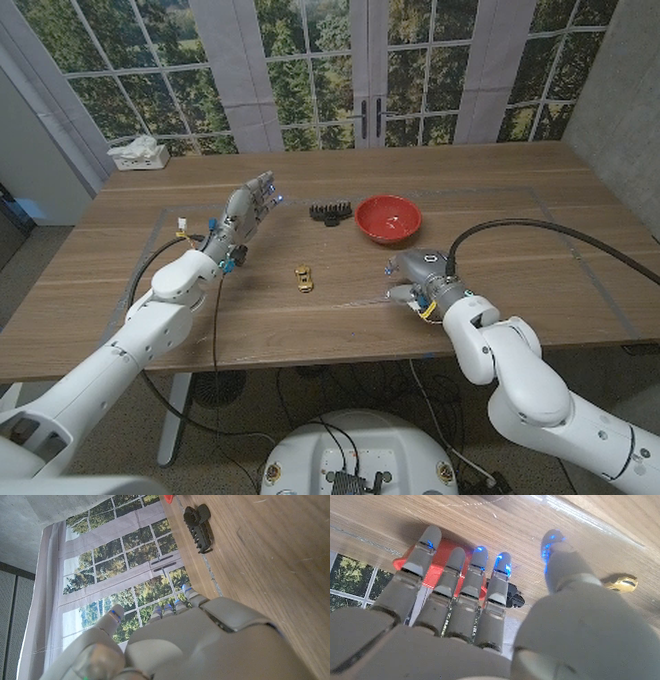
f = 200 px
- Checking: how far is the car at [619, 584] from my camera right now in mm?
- That's 261 millimeters.
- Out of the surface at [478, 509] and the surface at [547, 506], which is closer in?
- The surface at [547, 506] is the nearer one.
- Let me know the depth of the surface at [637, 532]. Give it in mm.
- 185 millimeters.
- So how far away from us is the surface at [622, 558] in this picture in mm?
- Roughly 229 millimeters.
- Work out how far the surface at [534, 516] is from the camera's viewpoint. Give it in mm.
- Around 201 millimeters.
